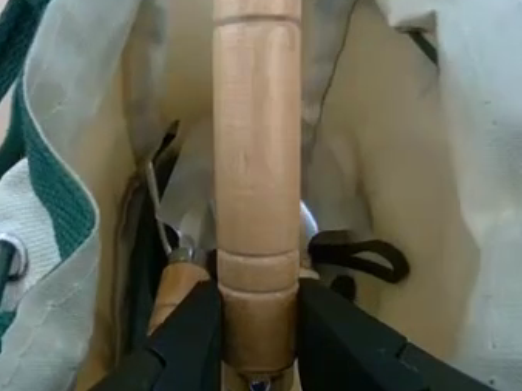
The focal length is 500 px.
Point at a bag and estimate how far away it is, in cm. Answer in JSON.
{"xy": [494, 96], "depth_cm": 10.1}
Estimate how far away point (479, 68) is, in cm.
10.6
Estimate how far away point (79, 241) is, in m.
0.096
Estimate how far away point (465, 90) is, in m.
0.106
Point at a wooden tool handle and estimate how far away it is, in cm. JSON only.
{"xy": [243, 57], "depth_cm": 9.2}
